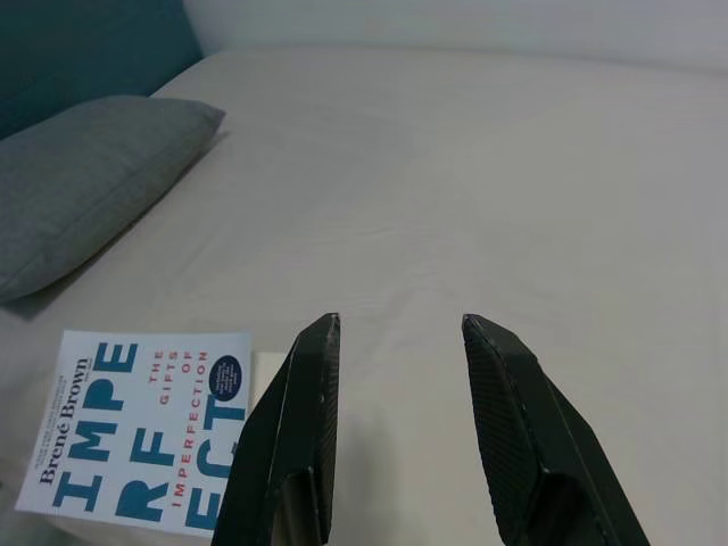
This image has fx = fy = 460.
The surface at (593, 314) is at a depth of 16.9 inches.
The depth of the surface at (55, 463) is 14.8 inches.
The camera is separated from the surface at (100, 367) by 15.8 inches.
